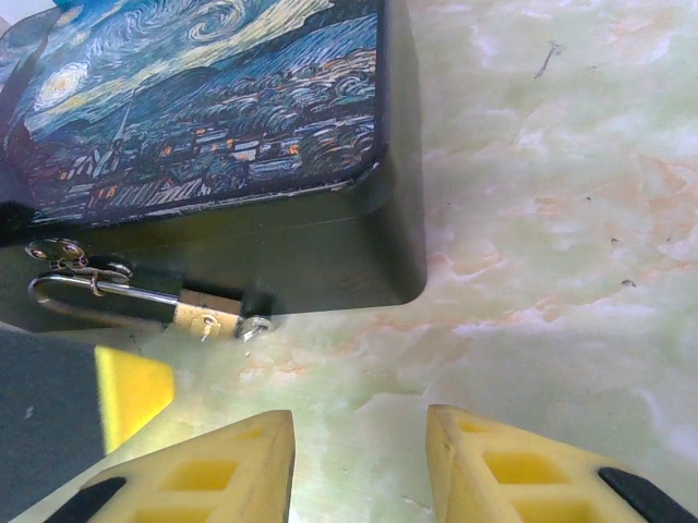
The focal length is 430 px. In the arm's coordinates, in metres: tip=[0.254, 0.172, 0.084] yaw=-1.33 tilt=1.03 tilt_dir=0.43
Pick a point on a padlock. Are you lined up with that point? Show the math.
Padlock: at (207, 312)
Going straight down, the gripper lands at: (423, 466)
Error right in the image ≈ -0.078 m
Error up in the image ≈ 0.059 m
Image right, in the arm's axes = (cos(yaw), sin(yaw)) = (cos(-1.33), sin(-1.33)) = (0.238, -0.971)
Image up, in the arm's axes = (-sin(yaw), cos(yaw)) = (0.971, 0.238)
Move = error right × image right + error up × image up = -0.078 × (0.238, -0.971) + 0.059 × (0.971, 0.238) = (0.039, 0.090) m
Goal = tip + move = (0.254, 0.172) + (0.039, 0.090) = (0.293, 0.262) m
Distance to move = √(0.039² + 0.090²) = 0.098 m
Lined up (within 0.02 m)? 0.098 ≥ 0.02, so no
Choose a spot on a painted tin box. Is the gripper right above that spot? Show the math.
Painted tin box: at (207, 104)
Going straight down, the gripper lands at: (423, 466)
Error right in the image ≈ -0.049 m
Error up in the image ≈ 0.111 m
Image right, in the arm's axes = (cos(yaw), sin(yaw)) = (cos(-1.33), sin(-1.33)) = (0.238, -0.971)
Image up, in the arm's axes = (-sin(yaw), cos(yaw)) = (0.971, 0.238)
Move = error right × image right + error up × image up = -0.049 × (0.238, -0.971) + 0.111 × (0.971, 0.238) = (0.096, 0.074) m
Goal = tip + move = (0.254, 0.172) + (0.096, 0.074) = (0.350, 0.246) m
Distance to move = √(0.096² + 0.074²) = 0.121 m
Lined up (within 0.02 m)? 0.121 ≥ 0.02, so no
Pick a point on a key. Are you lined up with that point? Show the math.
Key: at (257, 325)
Going straight down, the gripper lands at: (423, 466)
Error right in the image ≈ -0.068 m
Error up in the image ≈ 0.062 m
Image right, in the arm's axes = (cos(yaw), sin(yaw)) = (cos(-1.33), sin(-1.33)) = (0.238, -0.971)
Image up, in the arm's axes = (-sin(yaw), cos(yaw)) = (0.971, 0.238)
Move = error right × image right + error up × image up = -0.068 × (0.238, -0.971) + 0.062 × (0.971, 0.238) = (0.044, 0.081) m
Goal = tip + move = (0.254, 0.172) + (0.044, 0.081) = (0.298, 0.253) m
Distance to move = √(0.044² + 0.081²) = 0.092 m
Lined up (within 0.02 m)? 0.092 ≥ 0.02, so no
